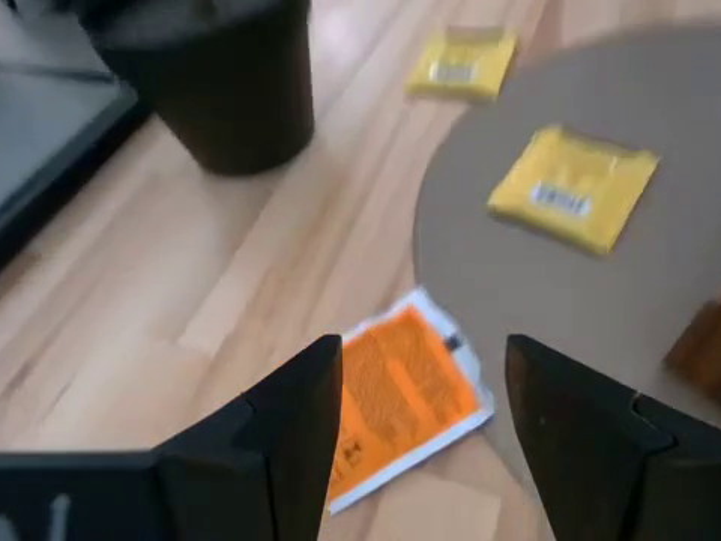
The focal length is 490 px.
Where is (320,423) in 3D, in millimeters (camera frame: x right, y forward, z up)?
(-7, 83, -26)

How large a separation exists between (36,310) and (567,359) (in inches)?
10.82

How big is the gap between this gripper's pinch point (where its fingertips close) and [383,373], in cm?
9.4

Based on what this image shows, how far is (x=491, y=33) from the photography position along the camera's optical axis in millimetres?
360

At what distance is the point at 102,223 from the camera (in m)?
0.299

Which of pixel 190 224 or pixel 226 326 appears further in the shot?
pixel 190 224

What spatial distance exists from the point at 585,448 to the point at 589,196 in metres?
0.201

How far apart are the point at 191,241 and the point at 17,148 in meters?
2.166

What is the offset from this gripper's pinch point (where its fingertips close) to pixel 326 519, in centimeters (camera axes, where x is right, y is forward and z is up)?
(-2.8, 7.0, -7.2)

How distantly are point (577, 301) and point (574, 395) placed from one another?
0.509ft

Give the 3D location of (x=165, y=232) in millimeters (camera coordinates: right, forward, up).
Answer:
(-112, 286, 22)

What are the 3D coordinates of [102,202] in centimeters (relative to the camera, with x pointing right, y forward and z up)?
(-16.1, 31.1, 4.3)

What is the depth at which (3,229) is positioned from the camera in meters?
0.289

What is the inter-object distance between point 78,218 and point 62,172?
0.111ft

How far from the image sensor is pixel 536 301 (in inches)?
8.59

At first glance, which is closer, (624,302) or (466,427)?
(466,427)

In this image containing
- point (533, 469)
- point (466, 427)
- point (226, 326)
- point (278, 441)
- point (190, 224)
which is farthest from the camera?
point (190, 224)

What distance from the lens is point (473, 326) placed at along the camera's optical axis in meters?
0.216

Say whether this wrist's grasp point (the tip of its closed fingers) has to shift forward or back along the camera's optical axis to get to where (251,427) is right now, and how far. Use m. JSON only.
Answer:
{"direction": "back", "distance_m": 0.044}

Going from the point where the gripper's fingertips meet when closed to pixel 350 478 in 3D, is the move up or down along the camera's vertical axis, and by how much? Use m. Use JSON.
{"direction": "down", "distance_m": 0.058}

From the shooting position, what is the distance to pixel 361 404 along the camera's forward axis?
194 mm

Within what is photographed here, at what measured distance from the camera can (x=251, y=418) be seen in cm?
6.7

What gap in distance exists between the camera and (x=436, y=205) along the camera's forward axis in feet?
0.867

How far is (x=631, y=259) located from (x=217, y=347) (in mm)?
200

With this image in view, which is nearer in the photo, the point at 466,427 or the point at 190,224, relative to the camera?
the point at 466,427

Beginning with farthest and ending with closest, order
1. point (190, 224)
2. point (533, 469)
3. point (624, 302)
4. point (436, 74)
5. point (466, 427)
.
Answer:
point (436, 74)
point (190, 224)
point (624, 302)
point (466, 427)
point (533, 469)

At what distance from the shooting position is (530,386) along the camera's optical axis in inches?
3.52
